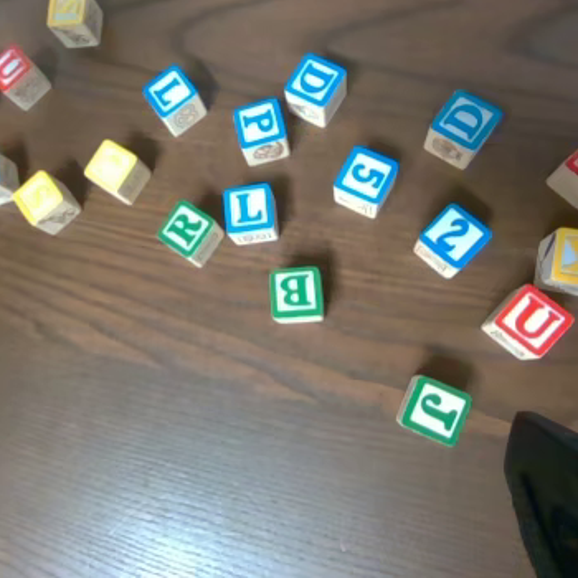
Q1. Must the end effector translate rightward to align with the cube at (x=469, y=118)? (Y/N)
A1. Y

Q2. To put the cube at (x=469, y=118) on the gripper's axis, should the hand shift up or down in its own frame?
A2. Up

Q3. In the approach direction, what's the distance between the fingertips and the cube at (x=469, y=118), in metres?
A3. Approximately 0.257 m

